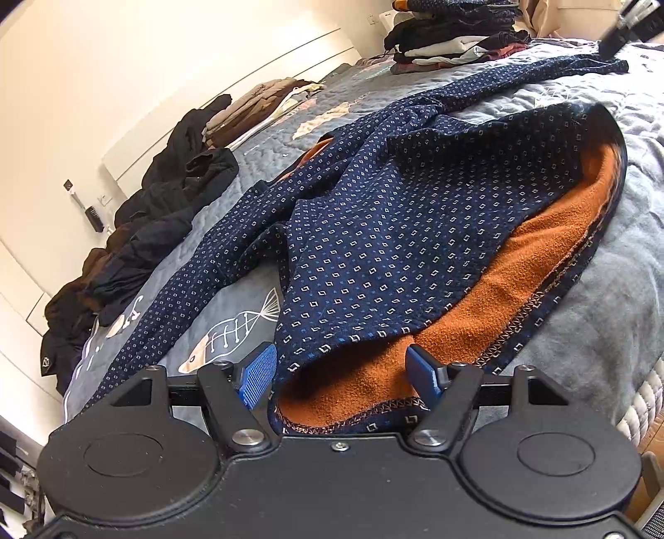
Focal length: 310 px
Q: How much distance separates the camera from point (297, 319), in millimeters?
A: around 174 mm
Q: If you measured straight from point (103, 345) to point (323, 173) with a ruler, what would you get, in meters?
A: around 0.530 m
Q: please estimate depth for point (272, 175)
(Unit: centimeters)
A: around 63.1 cm
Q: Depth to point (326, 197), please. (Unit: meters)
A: around 0.387 m
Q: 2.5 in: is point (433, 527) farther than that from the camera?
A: no
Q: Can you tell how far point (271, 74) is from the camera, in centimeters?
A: around 156.3 cm
